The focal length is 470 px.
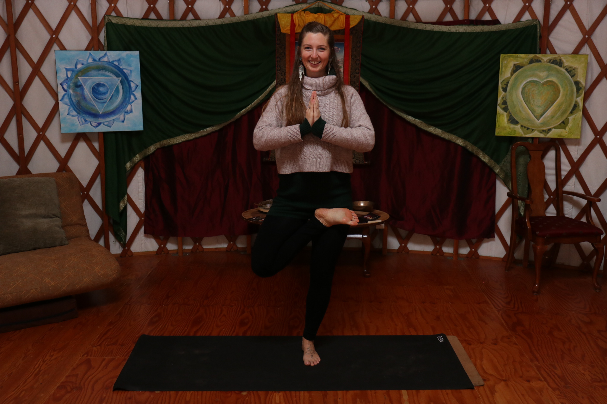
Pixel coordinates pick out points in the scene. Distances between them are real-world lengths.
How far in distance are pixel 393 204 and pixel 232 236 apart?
48.7 inches

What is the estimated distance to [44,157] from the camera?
3.28 m

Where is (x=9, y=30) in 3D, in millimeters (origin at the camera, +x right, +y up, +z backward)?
(-1903, 1111, -3076)

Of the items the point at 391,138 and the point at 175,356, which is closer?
the point at 175,356

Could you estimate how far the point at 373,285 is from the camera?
9.59 ft

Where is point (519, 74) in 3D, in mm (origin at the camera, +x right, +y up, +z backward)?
(1453, 861, -3199)

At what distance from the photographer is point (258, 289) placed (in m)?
2.83

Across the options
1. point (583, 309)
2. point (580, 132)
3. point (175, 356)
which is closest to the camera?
point (175, 356)

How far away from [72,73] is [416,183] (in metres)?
2.50

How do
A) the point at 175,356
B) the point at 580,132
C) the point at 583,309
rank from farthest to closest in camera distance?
the point at 580,132, the point at 583,309, the point at 175,356

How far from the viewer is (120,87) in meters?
3.25

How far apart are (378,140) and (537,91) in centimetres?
111

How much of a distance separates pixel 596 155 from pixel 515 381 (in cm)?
204

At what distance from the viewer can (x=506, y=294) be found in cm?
277

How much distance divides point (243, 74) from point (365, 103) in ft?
2.92

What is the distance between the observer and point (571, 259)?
3.29 metres

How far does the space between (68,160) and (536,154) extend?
323 centimetres

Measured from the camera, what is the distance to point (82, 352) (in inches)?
81.7

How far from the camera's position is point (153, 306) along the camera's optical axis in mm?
2578

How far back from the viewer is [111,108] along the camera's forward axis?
128 inches

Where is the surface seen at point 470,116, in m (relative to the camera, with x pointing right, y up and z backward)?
(1.17, 0.60, -3.33)

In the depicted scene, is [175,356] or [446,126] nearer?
[175,356]
